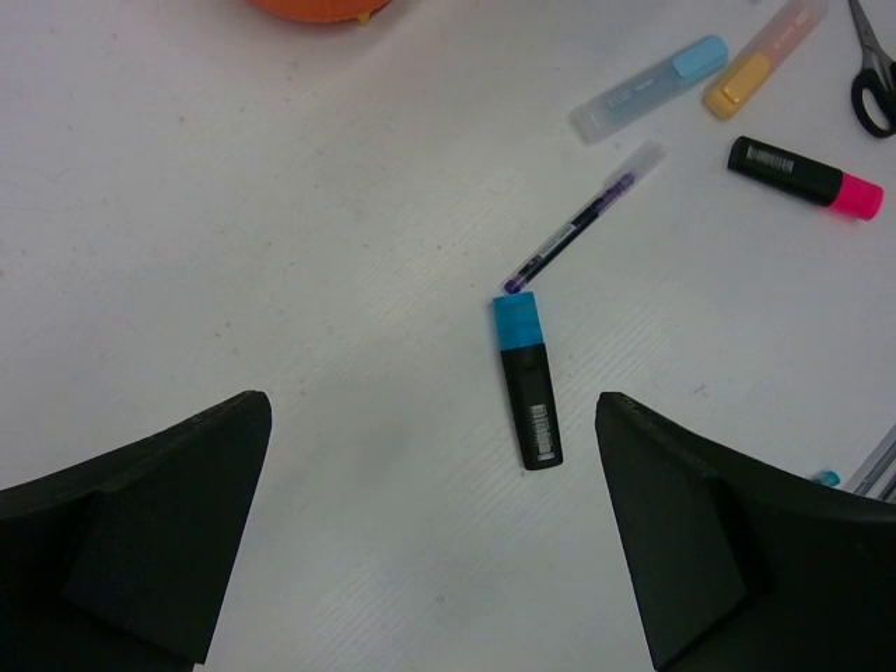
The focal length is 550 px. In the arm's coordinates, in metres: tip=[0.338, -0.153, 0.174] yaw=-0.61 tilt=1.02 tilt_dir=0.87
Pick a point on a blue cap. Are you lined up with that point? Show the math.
Blue cap: pixel (518, 322)
Going straight down, the gripper lands at: (403, 409)
Error right in the image: about 0.068 m
Error up in the image: about 0.050 m
Image right, in the arm's axes = (cos(yaw), sin(yaw)) = (cos(-0.61), sin(-0.61)) = (0.820, -0.573)
Image up, in the arm's axes = (-sin(yaw), cos(yaw)) = (0.573, 0.820)
Move = error right * image right + error up * image up = 0.068 * (0.820, -0.573) + 0.050 * (0.573, 0.820) = (0.084, 0.002) m
Goal = tip + move = (0.338, -0.153) + (0.084, 0.002) = (0.422, -0.151) m
Length of the move = sqrt(0.084^2 + 0.002^2) = 0.084 m
Lined up (within 0.02 m)? 0.084 >= 0.02, so no
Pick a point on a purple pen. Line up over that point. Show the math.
Purple pen: pixel (646, 160)
Going straight down, the gripper lands at: (403, 409)
Error right in the image: about 0.159 m
Error up in the image: about 0.160 m
Image right, in the arm's axes = (cos(yaw), sin(yaw)) = (cos(-0.61), sin(-0.61)) = (0.820, -0.573)
Image up, in the arm's axes = (-sin(yaw), cos(yaw)) = (0.573, 0.820)
Move = error right * image right + error up * image up = 0.159 * (0.820, -0.573) + 0.160 * (0.573, 0.820) = (0.222, 0.040) m
Goal = tip + move = (0.338, -0.153) + (0.222, 0.040) = (0.560, -0.113) m
Length of the move = sqrt(0.222^2 + 0.040^2) = 0.226 m
Lined up before moving (within 0.02 m)? 0.226 >= 0.02, so no
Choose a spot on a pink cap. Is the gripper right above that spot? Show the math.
Pink cap: pixel (860, 199)
Going straight down, the gripper lands at: (403, 409)
Error right in the image: about 0.303 m
Error up in the image: about 0.135 m
Image right, in the arm's axes = (cos(yaw), sin(yaw)) = (cos(-0.61), sin(-0.61)) = (0.820, -0.573)
Image up, in the arm's axes = (-sin(yaw), cos(yaw)) = (0.573, 0.820)
Move = error right * image right + error up * image up = 0.303 * (0.820, -0.573) + 0.135 * (0.573, 0.820) = (0.326, -0.063) m
Goal = tip + move = (0.338, -0.153) + (0.326, -0.063) = (0.664, -0.216) m
Length of the move = sqrt(0.326^2 + (-0.063)^2) = 0.332 m
Lined up (within 0.02 m)? 0.332 >= 0.02, so no
